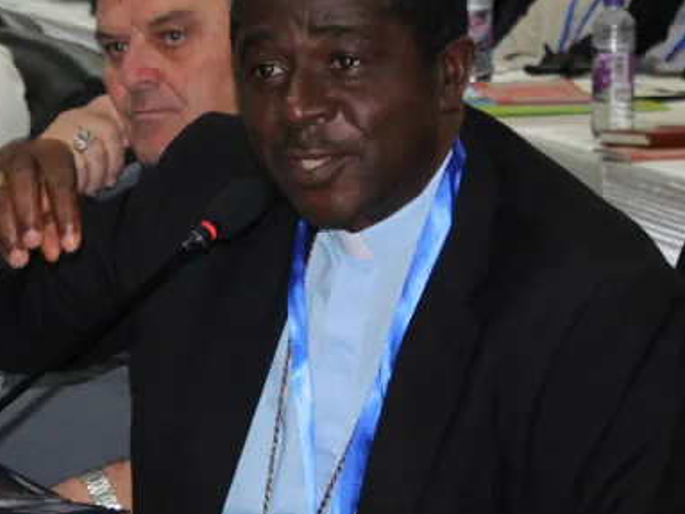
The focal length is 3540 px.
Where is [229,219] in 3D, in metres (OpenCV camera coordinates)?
(-0.10, -0.03, 3.04)

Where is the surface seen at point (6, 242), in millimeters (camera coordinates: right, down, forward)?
(-315, -13, 3308)

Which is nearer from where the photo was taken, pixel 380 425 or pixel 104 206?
pixel 380 425

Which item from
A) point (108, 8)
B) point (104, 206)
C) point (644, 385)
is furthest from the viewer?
point (108, 8)

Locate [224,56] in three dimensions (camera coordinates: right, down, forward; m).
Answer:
(-0.15, -0.25, 4.46)

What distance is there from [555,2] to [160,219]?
22.1 ft

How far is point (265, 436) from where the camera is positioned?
3.26 m

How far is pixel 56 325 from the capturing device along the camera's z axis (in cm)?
373

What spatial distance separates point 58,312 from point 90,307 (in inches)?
2.1

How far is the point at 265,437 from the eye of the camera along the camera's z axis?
3256mm

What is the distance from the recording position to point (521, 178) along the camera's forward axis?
317 centimetres

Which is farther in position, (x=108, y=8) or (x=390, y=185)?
(x=108, y=8)

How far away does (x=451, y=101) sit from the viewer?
10.2 feet

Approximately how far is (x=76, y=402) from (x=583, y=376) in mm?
1494

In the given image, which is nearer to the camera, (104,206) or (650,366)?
(650,366)

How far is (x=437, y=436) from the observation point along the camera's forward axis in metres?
2.99

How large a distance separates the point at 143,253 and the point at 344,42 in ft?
2.16

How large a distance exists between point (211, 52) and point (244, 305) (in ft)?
3.71

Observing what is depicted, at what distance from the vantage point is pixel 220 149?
365 cm

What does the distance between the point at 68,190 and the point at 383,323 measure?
358 mm

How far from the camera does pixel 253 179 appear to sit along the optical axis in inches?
128

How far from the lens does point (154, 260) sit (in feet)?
11.7

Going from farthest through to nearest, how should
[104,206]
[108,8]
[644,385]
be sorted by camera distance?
[108,8], [104,206], [644,385]
